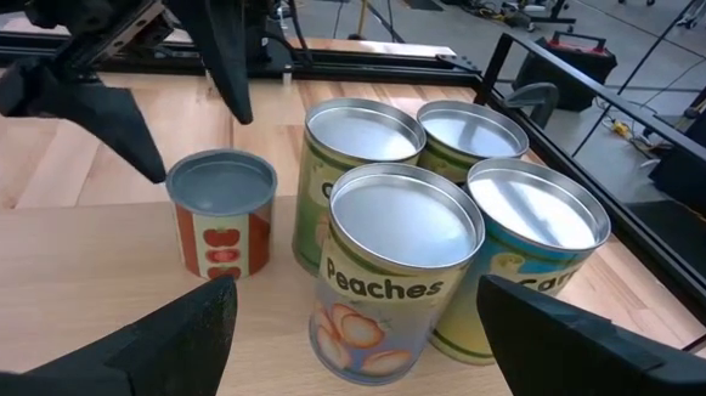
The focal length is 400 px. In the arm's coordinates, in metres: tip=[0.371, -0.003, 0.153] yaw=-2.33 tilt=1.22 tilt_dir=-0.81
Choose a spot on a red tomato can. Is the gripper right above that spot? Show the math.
Red tomato can: pixel (222, 211)
Going straight down, the gripper lands: below the picture
Gap right in the picture ≈ -0.061 m
Gap up in the picture ≈ 0.102 m
Picture right, in the arm's axes = (cos(yaw), sin(yaw)) = (cos(-2.33), sin(-2.33)) = (-0.688, -0.725)
Picture up, in the arm's axes = (-sin(yaw), cos(yaw)) = (0.725, -0.688)
Move = gap right * picture right + gap up * picture up = -0.061 * (-0.688, -0.725) + 0.102 * (0.725, -0.688) = (0.116, -0.026) m
New position = tip + move = (0.371, -0.003) + (0.116, -0.026) = (0.487, -0.029) m
Distance to move = sqrt(0.116^2 + (-0.026)^2) = 0.119 m
Lined up (within 0.02 m)? 0.119 >= 0.02, so no
